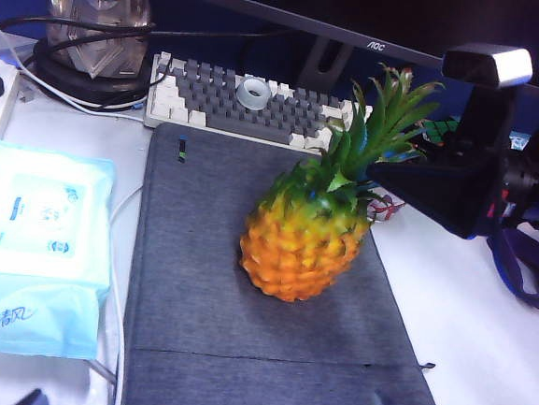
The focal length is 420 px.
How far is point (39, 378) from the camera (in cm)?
31.2
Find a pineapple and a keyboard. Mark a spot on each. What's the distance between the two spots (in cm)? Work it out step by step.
Pineapple: at (307, 226), depth ~ 34.3 cm
Keyboard: at (195, 94), depth ~ 58.0 cm
Gap in the image plane ~ 21.7 cm
Depth gap = 58.0 - 34.3 = 23.7 cm
Total distance = sqrt(gap in the image plane**2 + depth gap**2) = sqrt(21.7**2 + 23.7**2) = 32.1 cm
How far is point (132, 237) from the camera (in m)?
0.42
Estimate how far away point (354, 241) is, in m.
0.36
